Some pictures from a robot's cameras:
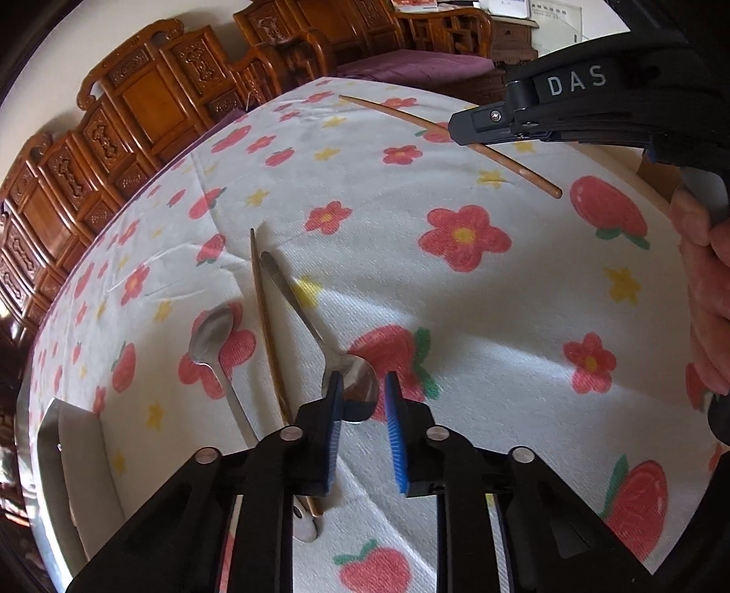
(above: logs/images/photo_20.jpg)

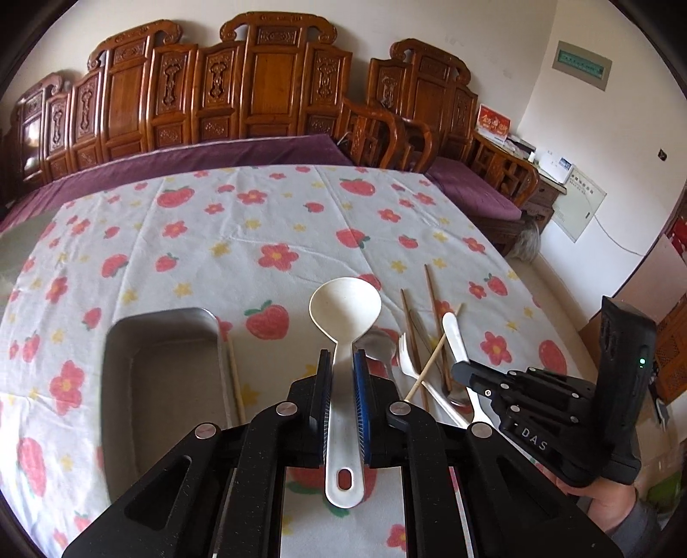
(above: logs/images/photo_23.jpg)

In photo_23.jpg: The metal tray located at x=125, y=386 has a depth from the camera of 18.4 centimetres.
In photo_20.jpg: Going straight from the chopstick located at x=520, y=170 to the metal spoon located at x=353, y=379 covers 12.6 centimetres.
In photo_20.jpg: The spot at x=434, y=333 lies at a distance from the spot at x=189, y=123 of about 120.2 centimetres.
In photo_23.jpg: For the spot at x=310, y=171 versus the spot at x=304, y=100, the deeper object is the spot at x=304, y=100.
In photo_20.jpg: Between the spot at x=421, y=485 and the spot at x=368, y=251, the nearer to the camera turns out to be the spot at x=421, y=485.
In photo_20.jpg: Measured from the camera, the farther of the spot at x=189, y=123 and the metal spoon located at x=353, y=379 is the spot at x=189, y=123.
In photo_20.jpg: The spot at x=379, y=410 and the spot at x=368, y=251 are 9.7 centimetres apart.
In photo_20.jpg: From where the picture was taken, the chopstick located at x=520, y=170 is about 10.6 centimetres away.
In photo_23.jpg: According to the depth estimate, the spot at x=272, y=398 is 23.0 centimetres from the camera.
